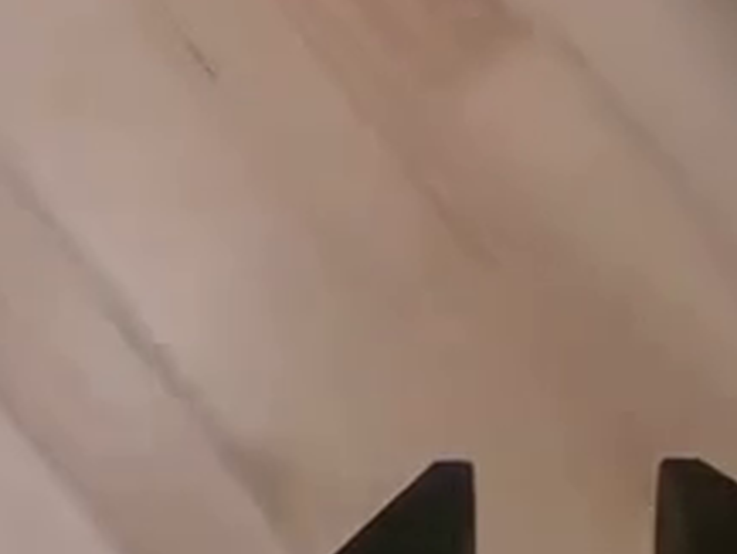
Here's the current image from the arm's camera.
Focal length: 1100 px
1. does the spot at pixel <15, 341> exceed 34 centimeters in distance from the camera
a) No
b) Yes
a
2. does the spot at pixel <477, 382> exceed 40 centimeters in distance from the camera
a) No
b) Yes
a
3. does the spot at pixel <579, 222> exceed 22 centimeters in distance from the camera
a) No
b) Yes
a
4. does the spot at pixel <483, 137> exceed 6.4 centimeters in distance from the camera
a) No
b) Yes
b
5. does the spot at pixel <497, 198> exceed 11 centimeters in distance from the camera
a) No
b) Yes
b
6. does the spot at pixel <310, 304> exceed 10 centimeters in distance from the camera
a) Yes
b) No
a
